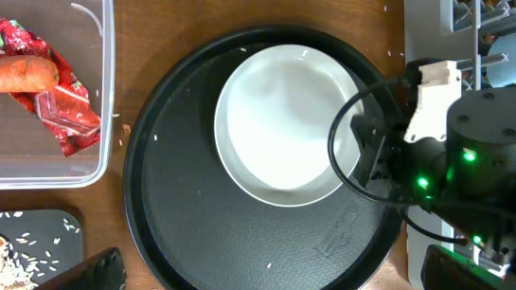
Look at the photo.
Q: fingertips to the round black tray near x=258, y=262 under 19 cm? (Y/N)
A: N
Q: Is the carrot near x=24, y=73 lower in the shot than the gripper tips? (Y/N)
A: N
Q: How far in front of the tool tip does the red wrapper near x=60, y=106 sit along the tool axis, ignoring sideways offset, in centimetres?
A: 21.1
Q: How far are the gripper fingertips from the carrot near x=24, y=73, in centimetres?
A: 29.6
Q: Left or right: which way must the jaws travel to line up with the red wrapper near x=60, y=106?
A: left
